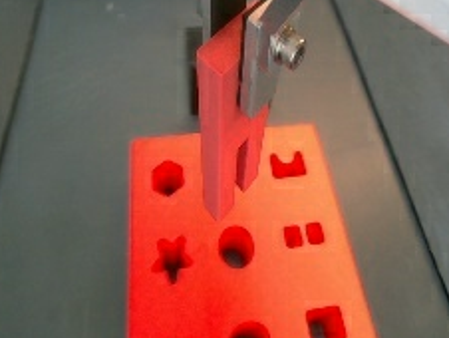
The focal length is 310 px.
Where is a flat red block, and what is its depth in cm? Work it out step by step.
Pixel: (271, 315)
Opposite edges: (130, 259), (354, 259)
Size in the image = 354 − 130 = 224 px
Real size ≈ 23.0 cm
Depth = focal length × real size ÷ size in the image = 310 × 23.0 ÷ 224 = 31.8 cm
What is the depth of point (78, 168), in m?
0.400
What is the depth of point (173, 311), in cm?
28.7
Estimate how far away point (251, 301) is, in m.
0.297
